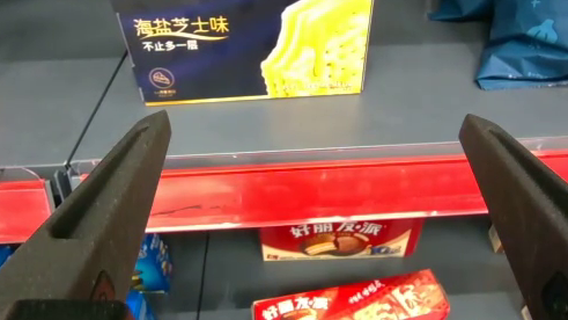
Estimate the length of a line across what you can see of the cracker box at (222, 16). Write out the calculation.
True size ~ 16.9 cm
Edges: (119, 22), (371, 8)
Size in pixels = sqrt((371 - 119)**2 + (22 - 8)**2) = 252 px
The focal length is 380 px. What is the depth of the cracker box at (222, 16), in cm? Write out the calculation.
Distance from the camera = focal length * true size / size in pixels = 380 * 16.9 / 252 = 25.5 cm
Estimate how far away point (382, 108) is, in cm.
27.3
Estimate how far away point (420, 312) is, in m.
0.47
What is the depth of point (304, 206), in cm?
24.7
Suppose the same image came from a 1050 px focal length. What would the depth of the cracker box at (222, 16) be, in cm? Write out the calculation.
Distance from the camera = focal length * true size / size in pixels = 1050 * 16.9 / 252 = 70.4 cm
